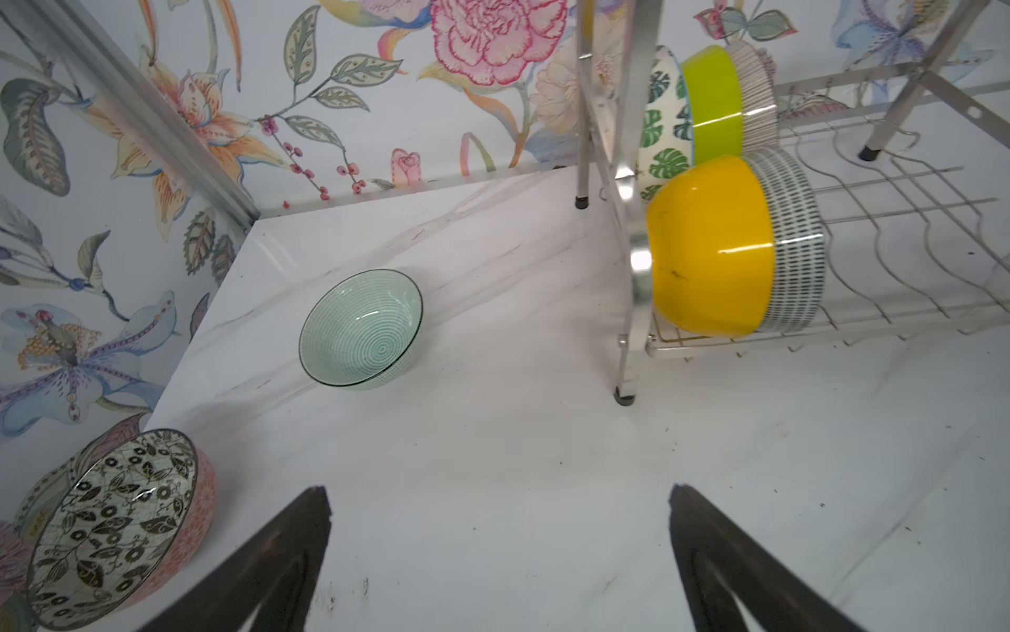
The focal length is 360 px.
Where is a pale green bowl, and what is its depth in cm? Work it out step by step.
Location: (363, 323)
Edge pixels: (306, 320), (417, 336)
Size in pixels = sqrt((417 - 306)**2 + (336 - 320)**2) = 112 px
Actual size ~ 10.1 cm
Depth = focal length * actual size / size in pixels = 360 * 10.1 / 112 = 32.5 cm
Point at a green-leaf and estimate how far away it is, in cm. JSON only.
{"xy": [300, 42], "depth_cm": 41.1}
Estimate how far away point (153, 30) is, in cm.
39.7
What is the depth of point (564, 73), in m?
0.441
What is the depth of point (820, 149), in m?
0.410
